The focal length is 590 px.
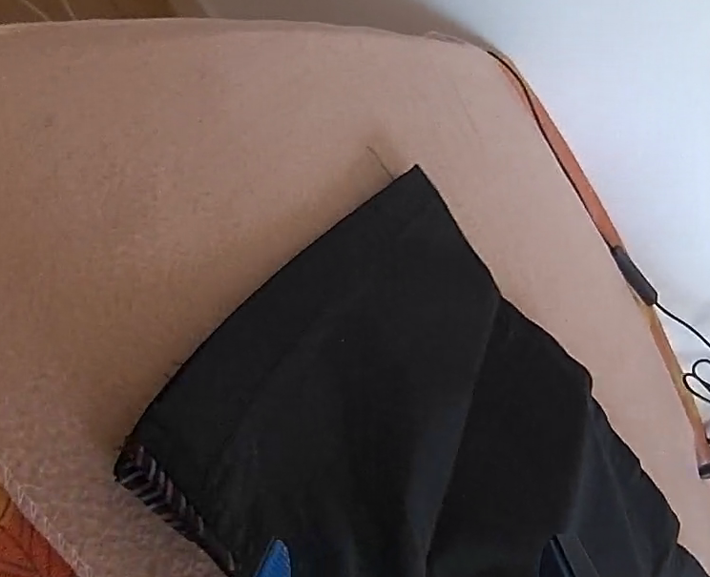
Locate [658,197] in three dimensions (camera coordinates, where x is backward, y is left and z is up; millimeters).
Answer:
(-574, -326, 111)

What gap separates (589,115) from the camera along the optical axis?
584 millimetres

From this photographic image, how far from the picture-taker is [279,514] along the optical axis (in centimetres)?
14.3

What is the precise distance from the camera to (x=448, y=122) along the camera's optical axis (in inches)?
14.31

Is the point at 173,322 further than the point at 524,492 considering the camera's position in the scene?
No

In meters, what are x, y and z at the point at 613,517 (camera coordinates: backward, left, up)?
(-0.267, -0.135, -0.117)

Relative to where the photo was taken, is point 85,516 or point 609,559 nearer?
point 85,516

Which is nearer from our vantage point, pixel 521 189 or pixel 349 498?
pixel 349 498

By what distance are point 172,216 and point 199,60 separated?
7.9 centimetres

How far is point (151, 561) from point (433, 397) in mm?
125

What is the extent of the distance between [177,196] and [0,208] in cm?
5.7

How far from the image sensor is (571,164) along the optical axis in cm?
57.8

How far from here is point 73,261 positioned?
13.7 centimetres

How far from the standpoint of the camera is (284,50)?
25.8cm

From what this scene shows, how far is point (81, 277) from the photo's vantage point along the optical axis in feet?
0.448

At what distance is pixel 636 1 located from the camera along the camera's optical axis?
0.519 meters

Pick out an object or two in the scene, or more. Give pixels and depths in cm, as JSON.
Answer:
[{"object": "pale pink textured blanket", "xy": [122, 192], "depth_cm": 15.8}, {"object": "black fabric pants", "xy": [428, 459], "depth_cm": 19.4}]

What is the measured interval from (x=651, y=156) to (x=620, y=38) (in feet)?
0.444
